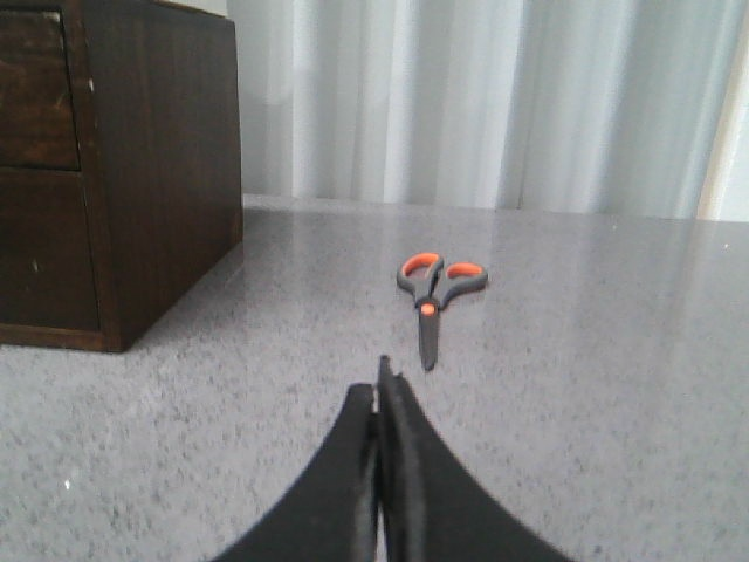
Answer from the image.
Q: If the drawer seen at x=45, y=256 were shoved to the right across the picture, would it head toward the edge or the middle?
a) the edge
b) the middle
A: b
Q: If this image were displayed normally, would the drawer seen at x=45, y=256 show up on the left or right half?
a) left
b) right
A: a
